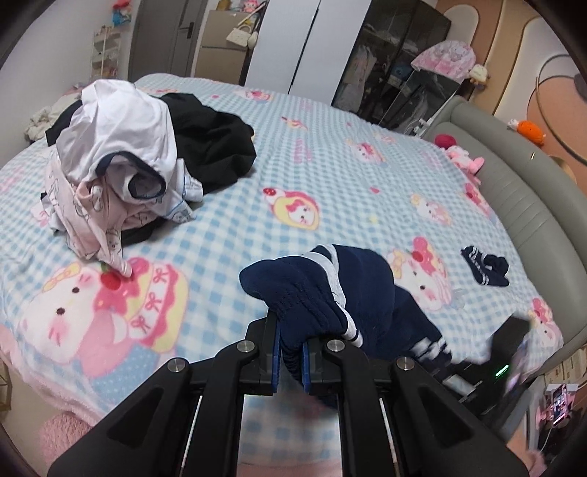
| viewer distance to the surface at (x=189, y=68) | 173.1 cm |
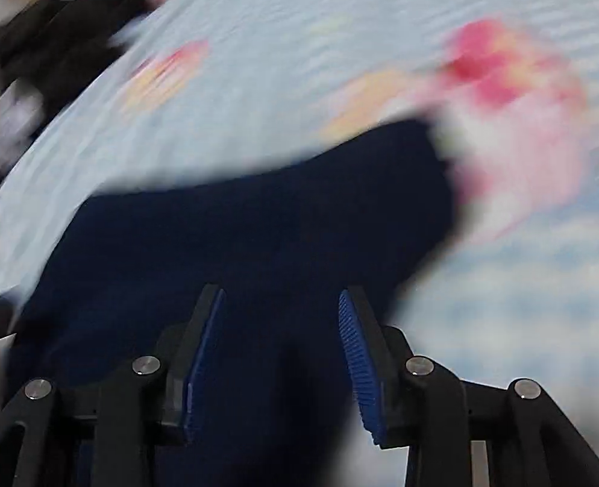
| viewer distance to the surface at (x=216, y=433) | 12.4 cm |
